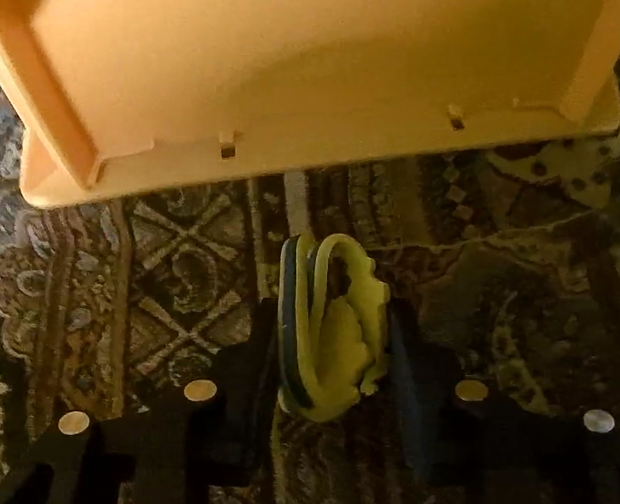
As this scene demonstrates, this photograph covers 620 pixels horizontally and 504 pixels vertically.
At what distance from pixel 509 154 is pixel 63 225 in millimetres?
200

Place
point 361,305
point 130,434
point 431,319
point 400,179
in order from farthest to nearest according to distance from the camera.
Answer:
1. point 400,179
2. point 431,319
3. point 361,305
4. point 130,434

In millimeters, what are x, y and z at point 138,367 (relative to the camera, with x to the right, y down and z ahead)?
(-60, 41, 137)

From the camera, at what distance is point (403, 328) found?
0.330 feet

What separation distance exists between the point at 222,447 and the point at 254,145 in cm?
11.9

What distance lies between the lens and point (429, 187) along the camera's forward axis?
0.550 feet

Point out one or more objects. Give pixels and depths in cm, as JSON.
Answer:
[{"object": "orange basket", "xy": [312, 8], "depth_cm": 11.6}]

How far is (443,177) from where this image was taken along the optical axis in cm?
17.0

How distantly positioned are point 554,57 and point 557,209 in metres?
0.07

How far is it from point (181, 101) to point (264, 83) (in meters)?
0.03

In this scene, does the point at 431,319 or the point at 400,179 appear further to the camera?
the point at 400,179

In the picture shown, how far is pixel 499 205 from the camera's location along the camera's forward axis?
16.3 centimetres

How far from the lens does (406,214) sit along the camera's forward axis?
0.16 m

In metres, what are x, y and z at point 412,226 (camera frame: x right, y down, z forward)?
(0.039, -0.009, 0.159)

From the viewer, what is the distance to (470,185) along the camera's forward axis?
16.7 centimetres

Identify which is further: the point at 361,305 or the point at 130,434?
the point at 361,305

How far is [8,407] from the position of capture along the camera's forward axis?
127mm

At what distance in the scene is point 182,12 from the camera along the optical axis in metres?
0.11
